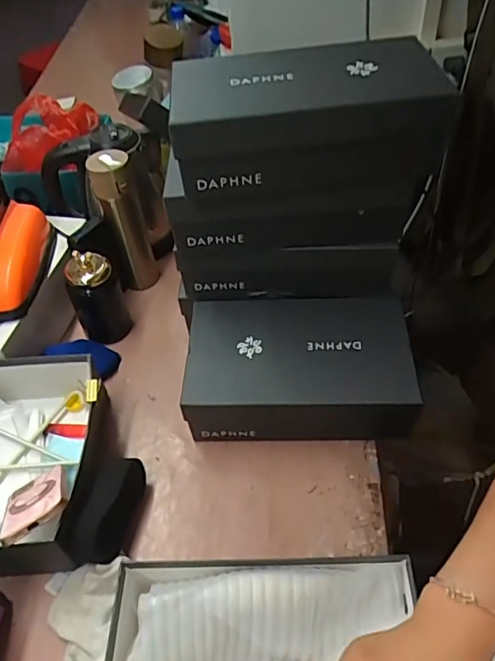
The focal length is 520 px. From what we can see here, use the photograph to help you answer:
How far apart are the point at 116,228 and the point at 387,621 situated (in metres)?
0.653

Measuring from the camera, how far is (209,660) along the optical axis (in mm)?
521

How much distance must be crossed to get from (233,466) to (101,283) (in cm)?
32.9

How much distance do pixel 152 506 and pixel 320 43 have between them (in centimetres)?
61.8

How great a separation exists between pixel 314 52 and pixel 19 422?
0.630 m

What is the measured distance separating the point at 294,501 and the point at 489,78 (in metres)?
0.694

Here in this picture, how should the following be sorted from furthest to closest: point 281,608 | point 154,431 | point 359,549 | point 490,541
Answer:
point 154,431, point 359,549, point 281,608, point 490,541

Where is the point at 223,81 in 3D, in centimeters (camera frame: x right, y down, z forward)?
(-2.7, -27.8, 58.7)

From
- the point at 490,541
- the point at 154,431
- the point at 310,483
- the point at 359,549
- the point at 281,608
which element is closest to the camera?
the point at 490,541

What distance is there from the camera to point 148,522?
0.658 metres

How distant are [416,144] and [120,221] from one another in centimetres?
45.4

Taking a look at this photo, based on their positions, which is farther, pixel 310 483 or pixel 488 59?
pixel 488 59

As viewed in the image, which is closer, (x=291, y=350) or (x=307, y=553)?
(x=307, y=553)

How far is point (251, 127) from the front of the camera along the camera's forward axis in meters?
0.527

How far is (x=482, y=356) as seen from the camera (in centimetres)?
114.2

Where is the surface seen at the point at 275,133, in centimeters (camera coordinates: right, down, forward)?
(2.9, -20.1, 53.6)

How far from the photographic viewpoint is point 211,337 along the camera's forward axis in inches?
28.24

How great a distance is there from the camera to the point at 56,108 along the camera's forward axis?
954 millimetres

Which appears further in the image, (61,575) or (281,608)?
(61,575)

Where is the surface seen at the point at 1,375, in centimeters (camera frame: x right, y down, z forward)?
(-35.7, 6.5, 76.1)

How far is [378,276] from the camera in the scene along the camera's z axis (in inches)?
28.51

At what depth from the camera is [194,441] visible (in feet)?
2.380

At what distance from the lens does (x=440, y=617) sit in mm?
353
